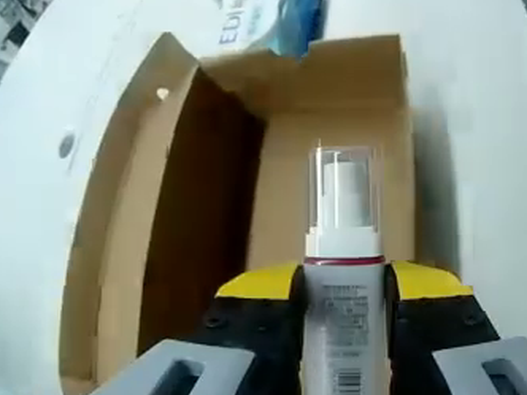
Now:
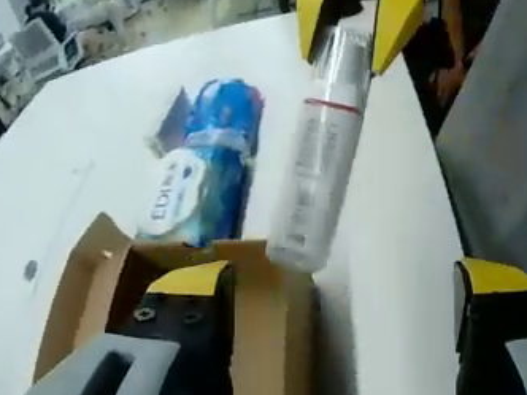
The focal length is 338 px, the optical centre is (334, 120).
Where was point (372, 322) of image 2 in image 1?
[469, 154]
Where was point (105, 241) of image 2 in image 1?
[163, 72]
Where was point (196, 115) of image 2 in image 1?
out of view
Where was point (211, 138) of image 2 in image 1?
out of view
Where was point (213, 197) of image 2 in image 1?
[292, 18]
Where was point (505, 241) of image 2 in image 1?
out of view
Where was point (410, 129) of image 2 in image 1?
out of view
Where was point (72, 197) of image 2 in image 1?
[114, 56]
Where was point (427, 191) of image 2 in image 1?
[514, 30]
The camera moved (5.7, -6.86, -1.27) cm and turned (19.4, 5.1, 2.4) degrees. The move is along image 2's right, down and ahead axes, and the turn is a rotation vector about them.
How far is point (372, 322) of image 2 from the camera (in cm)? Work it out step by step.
Match in image 1: (469, 154)
Lens distortion: too large to triangulate
Depth ≈ 25.5 cm
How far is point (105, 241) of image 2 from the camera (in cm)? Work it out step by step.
Match in image 1: (163, 72)
Lens distortion: too large to triangulate
Depth ≈ 26.4 cm
